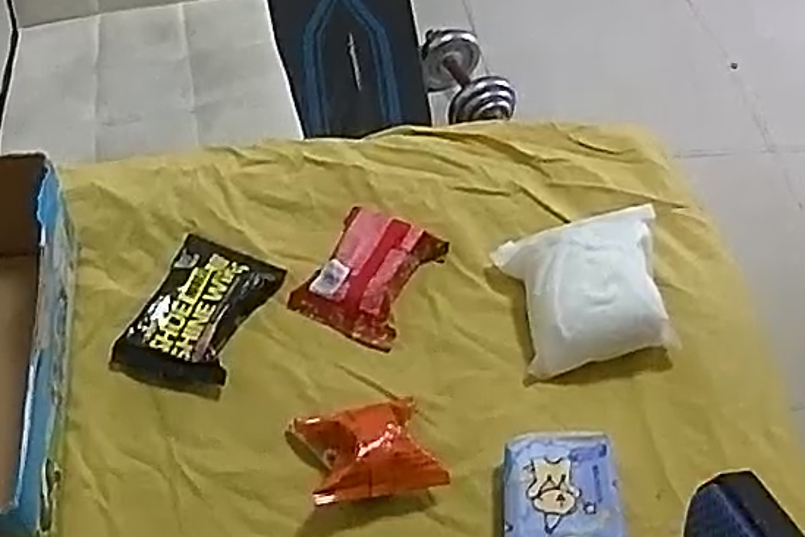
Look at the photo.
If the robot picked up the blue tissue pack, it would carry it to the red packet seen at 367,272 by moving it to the left in the frame.
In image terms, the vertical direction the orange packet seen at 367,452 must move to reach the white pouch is up.
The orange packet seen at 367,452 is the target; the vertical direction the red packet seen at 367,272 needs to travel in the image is down.
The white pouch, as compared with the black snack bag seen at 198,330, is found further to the right in the image.
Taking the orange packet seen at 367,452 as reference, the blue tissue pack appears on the right side in the photo.
